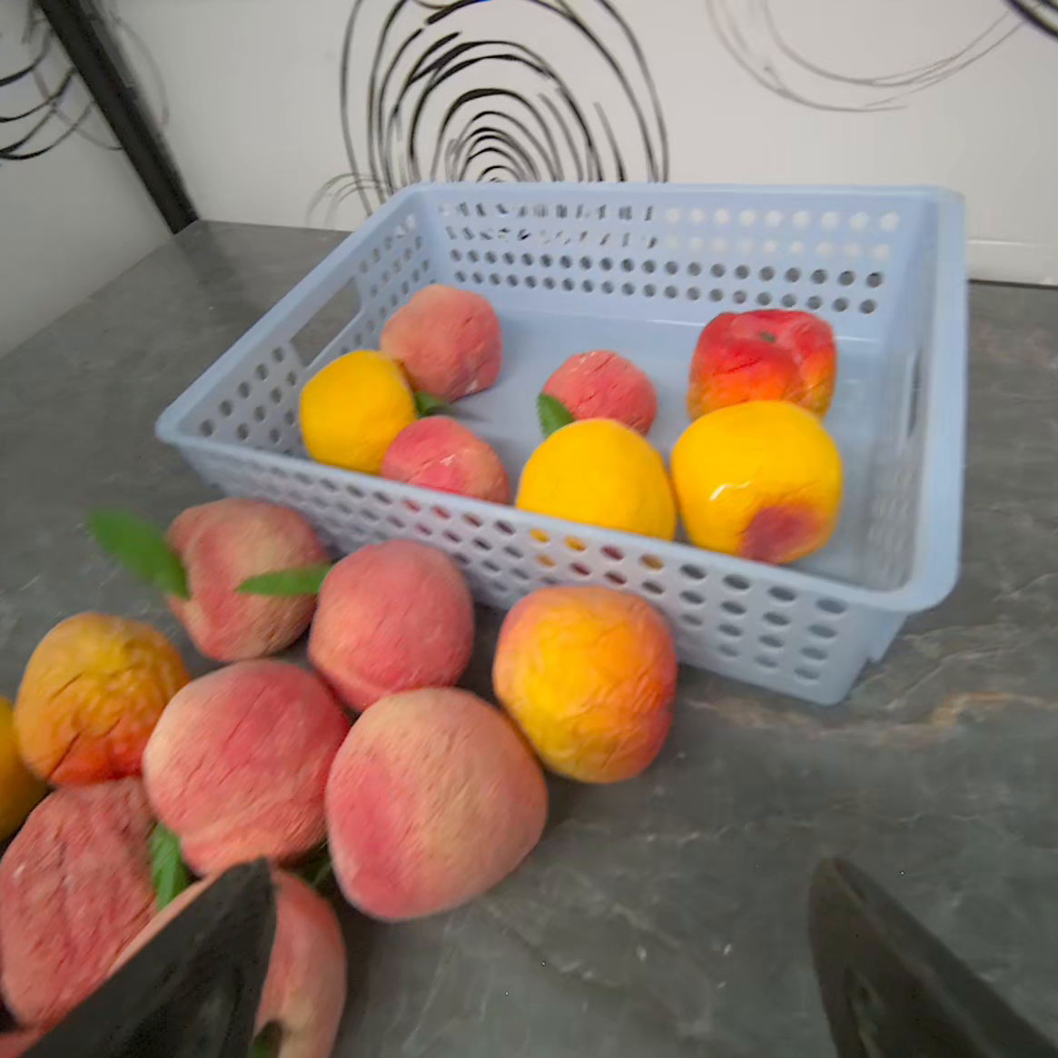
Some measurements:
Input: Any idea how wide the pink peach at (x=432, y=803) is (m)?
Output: 0.069 m.
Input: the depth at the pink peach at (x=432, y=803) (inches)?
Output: 7.1 in.
